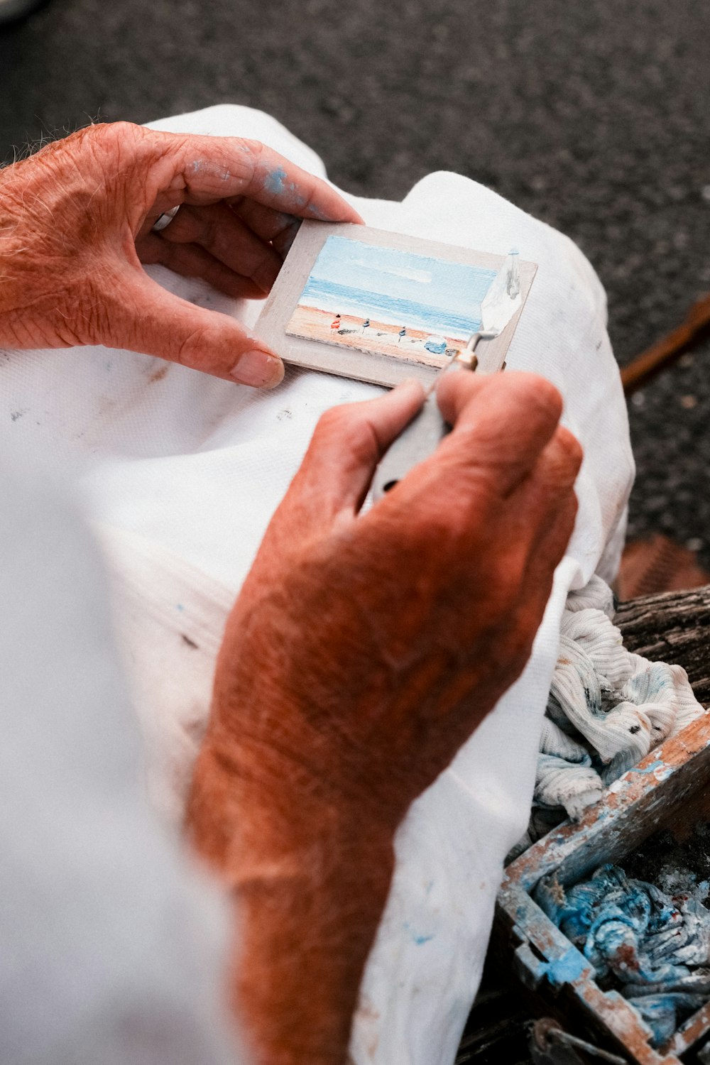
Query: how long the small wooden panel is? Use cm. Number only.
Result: 9.5
